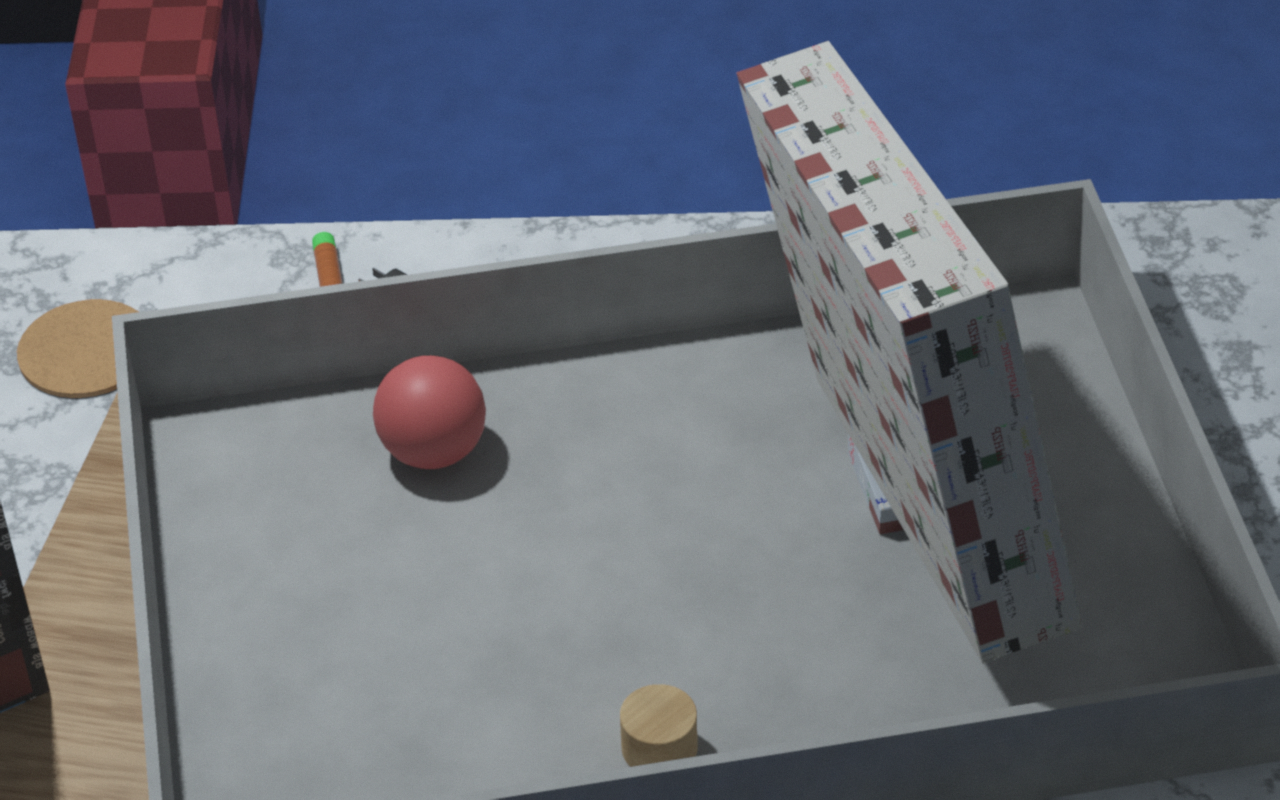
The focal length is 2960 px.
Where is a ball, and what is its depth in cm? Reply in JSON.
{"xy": [429, 412], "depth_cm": 171.0}
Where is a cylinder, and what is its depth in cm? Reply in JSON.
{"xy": [658, 725], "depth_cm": 157.6}
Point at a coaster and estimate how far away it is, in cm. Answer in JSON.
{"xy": [72, 349], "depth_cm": 183.7}
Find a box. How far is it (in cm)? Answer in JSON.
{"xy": [914, 349], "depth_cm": 142.7}
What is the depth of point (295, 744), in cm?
161.1
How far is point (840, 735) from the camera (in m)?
1.514
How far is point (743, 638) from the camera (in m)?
1.656
